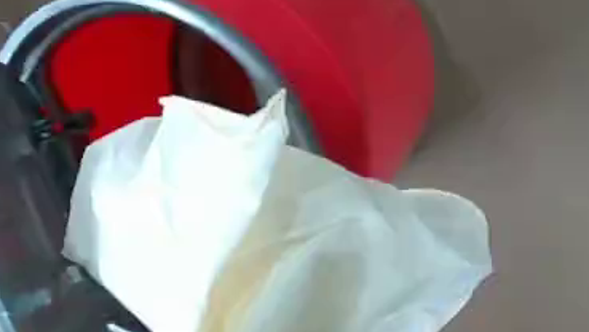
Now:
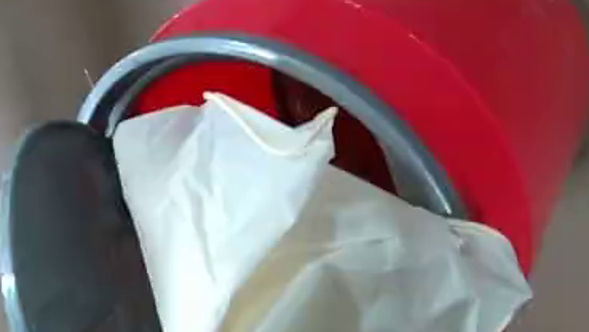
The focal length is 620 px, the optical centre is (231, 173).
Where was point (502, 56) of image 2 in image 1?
[355, 33]
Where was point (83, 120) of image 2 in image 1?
[3, 60]
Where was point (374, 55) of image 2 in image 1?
[255, 15]
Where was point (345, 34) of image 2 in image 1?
out of view
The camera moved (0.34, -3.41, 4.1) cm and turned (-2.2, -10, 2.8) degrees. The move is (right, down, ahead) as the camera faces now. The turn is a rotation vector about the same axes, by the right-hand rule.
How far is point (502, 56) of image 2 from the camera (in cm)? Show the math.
In image 1: (355, 33)
Lens distortion: small
With the camera's turn undone = (355, 33) rotated by (2.2, 10, -2.8) degrees = (466, -9)
Parallax in y = -9 − 56 = -65 px
Pixels from centre = -9 − 173 = -182 px
Depth = (focal length × move down − pixels from centre × move ahead) / parallax = (620 × (-3.41) − (-182) × 4.1) / (-65) = (-2114.2 − (-746.2)) / (-65) = -1368 / (-65) = 21.0 cm
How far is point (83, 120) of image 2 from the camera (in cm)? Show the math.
In image 1: (3, 60)
Lens distortion: small
With the camera's turn undone = (3, 60) rotated by (2.2, 10, -2.8) degrees = (113, 49)
Parallax in y = 49 − 120 = -71 px
Pixels from centre = 49 − 173 = -124 px
Depth = (focal length × move down − pixels from centre × move ahead) / parallax = (620 × (-3.41) − (-124) × 4.1) / (-71) = (-2114.2 − (-508.4)) / (-71) = -1605.8 / (-71) = 22.6 cm
